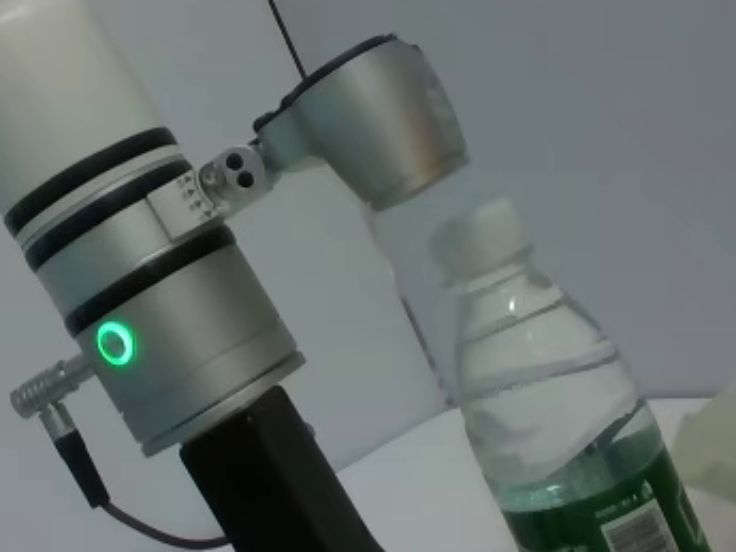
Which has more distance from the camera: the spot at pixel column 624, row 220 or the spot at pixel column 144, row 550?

spot at pixel column 144, row 550

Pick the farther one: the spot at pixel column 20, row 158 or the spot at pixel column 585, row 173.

spot at pixel column 585, row 173

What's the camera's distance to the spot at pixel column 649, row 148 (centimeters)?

70.2

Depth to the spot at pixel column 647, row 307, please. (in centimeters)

75.6

